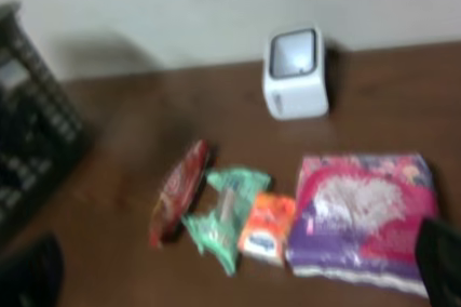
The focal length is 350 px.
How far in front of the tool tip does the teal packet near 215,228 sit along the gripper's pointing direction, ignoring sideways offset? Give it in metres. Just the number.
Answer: 0.235
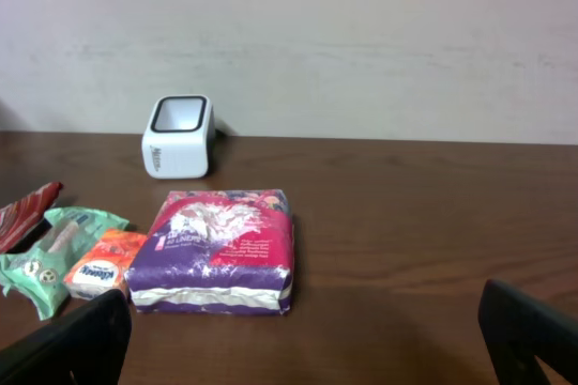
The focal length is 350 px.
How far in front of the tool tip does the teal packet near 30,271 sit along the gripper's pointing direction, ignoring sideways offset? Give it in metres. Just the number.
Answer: 0.161
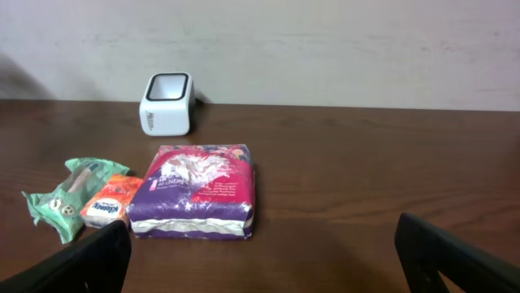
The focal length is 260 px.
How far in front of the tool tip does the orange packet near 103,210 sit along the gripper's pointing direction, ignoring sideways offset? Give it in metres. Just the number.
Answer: 0.158
